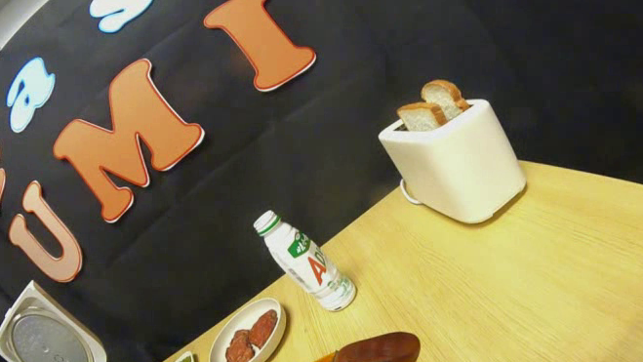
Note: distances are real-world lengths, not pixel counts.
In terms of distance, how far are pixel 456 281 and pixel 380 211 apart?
1.158ft

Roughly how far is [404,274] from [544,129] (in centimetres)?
77.0

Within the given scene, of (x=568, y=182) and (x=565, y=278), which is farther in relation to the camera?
(x=568, y=182)

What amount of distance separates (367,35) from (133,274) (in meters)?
0.970

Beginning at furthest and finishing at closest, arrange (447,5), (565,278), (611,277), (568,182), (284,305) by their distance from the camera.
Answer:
(447,5)
(284,305)
(568,182)
(565,278)
(611,277)

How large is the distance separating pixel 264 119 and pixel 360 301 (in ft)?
1.728

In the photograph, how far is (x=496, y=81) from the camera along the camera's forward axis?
0.817 m

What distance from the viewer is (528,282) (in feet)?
0.824

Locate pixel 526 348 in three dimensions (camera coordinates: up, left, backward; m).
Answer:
(-0.159, -0.173, -0.188)

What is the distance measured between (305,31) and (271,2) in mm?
142

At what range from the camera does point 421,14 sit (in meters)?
0.754

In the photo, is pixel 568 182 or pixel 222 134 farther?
pixel 222 134

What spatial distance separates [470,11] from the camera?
0.751 meters

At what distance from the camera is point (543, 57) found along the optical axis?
0.627m

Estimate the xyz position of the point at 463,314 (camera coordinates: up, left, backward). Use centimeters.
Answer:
(-15.7, -14.8, -27.6)

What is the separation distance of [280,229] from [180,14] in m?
0.719

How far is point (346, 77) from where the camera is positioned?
30.01 inches

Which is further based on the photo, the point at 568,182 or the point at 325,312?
the point at 325,312

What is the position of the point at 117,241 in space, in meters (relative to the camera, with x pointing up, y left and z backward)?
(-0.164, 0.566, -0.713)

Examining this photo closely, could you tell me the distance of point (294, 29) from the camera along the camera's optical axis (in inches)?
28.52

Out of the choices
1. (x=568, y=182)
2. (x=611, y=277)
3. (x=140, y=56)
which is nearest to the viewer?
(x=611, y=277)

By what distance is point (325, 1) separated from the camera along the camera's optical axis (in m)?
0.720

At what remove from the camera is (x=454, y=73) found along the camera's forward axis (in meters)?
0.799
